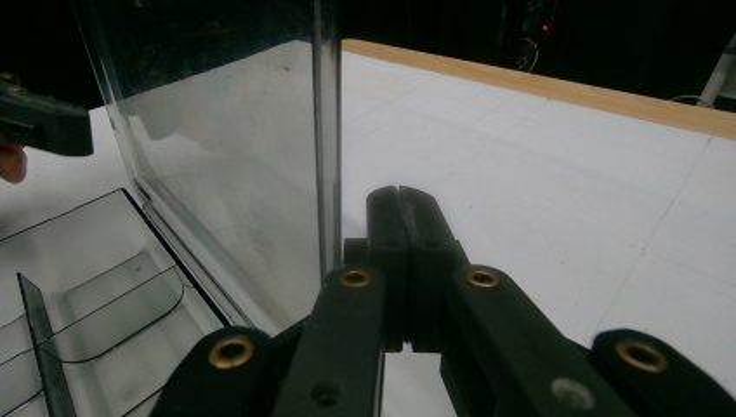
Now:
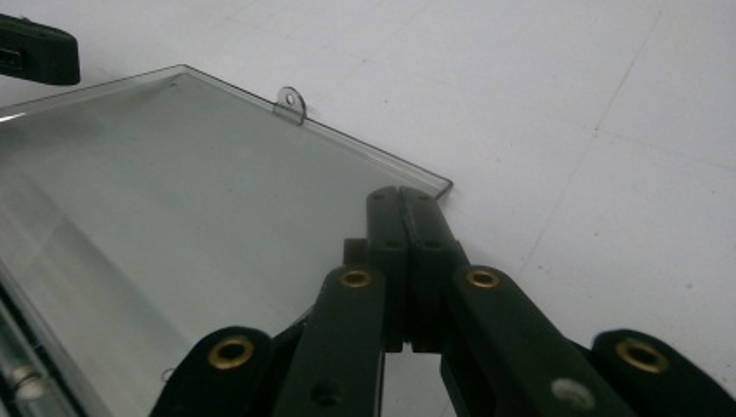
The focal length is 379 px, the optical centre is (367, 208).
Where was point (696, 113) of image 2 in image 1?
[729, 248]
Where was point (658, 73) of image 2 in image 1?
[696, 212]
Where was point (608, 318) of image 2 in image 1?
hidden
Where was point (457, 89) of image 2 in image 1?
[527, 204]
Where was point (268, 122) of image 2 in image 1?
hidden
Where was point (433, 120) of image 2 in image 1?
[508, 225]
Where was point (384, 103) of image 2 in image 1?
[469, 207]
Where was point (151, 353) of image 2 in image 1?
hidden
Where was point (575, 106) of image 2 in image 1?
[625, 229]
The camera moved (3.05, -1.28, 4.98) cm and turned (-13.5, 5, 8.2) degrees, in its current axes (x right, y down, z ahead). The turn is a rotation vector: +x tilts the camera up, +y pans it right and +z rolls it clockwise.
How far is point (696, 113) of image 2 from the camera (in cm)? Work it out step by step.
Match in image 1: (729, 248)
Lens distortion: small
Without the rotation = (729, 248) rotated by (13.5, -5, -8.2) degrees = (672, 112)
Parallax in x = 672 − 696 = -24 px
Pixels from centre = 672 − 367 = 305 px
Depth = (focal length × move right − pixels from centre × move ahead) ÷ parallax = (379 × 3.05 − 305 × 4.98) ÷ (-24) = (1155.95 − 1518.9) ÷ (-24) = -362.95 ÷ (-24) = 15.1 cm
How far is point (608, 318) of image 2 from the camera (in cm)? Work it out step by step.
Match in image 1: hidden, so can't triangulate
Depth by eye ≈ 11.2 cm
